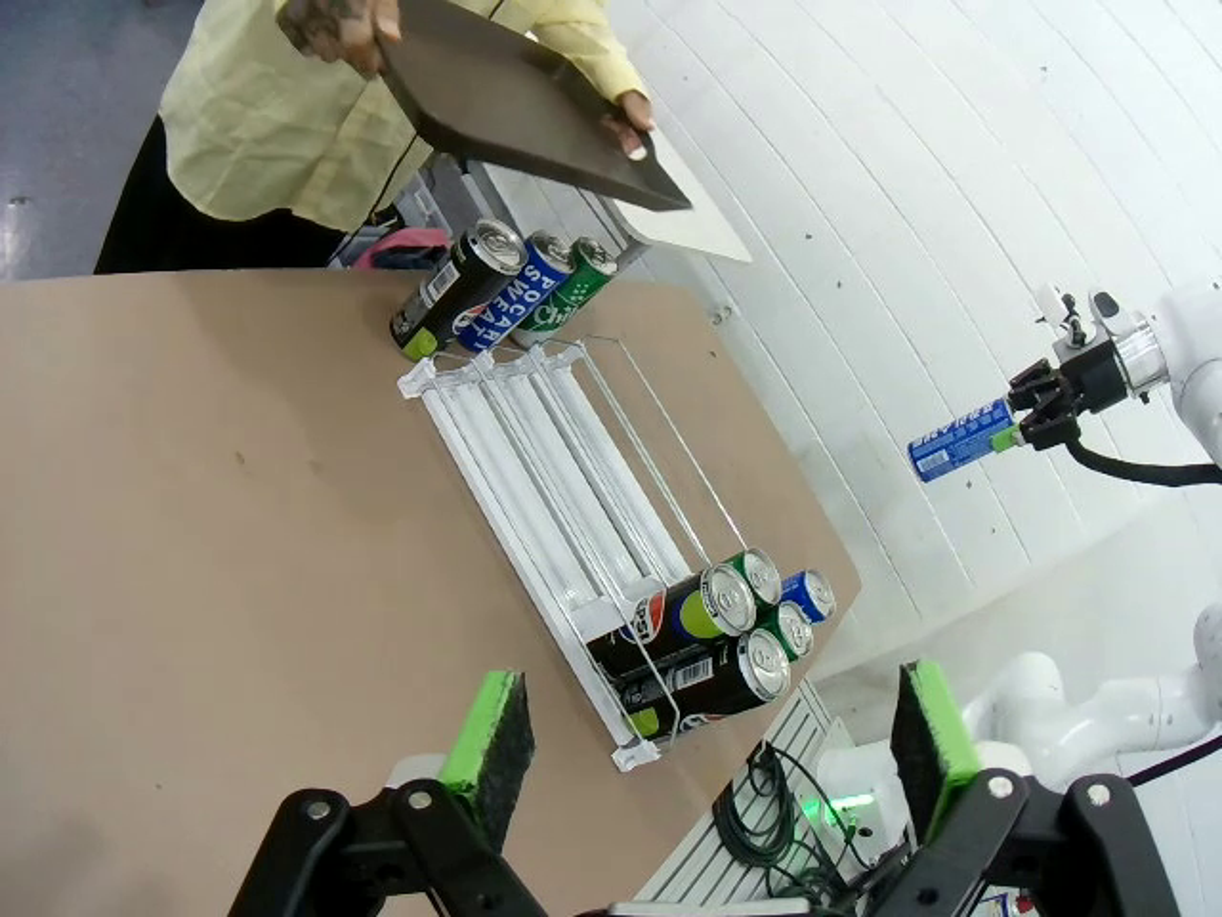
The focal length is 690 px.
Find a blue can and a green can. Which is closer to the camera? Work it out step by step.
Blue can: at (548, 266), depth ≈ 58.7 cm
Green can: at (596, 266), depth ≈ 64.8 cm
Comparison: 58.7 < 64.8
Closer: blue can
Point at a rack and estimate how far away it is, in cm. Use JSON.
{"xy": [587, 543], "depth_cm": 63.1}
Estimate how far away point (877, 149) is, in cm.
173.1
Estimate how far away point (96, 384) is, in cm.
36.4
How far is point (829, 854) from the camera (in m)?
0.875
